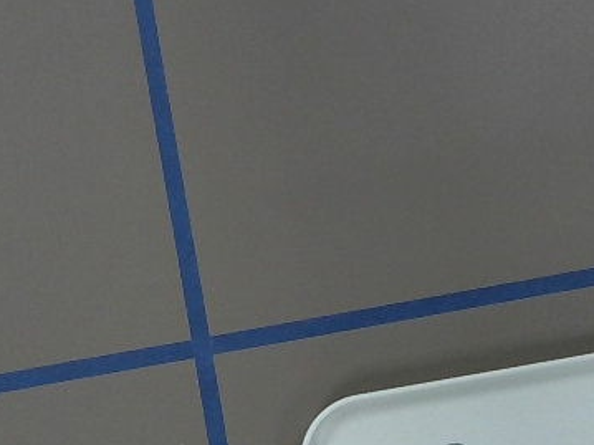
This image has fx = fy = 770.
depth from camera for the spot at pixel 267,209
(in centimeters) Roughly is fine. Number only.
42
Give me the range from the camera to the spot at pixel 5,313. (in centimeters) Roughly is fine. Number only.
41
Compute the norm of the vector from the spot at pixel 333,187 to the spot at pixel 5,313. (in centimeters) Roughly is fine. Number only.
19
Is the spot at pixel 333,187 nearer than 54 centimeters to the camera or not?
yes
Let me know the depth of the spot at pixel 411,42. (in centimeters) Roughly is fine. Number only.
44
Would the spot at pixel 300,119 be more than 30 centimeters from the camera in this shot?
yes
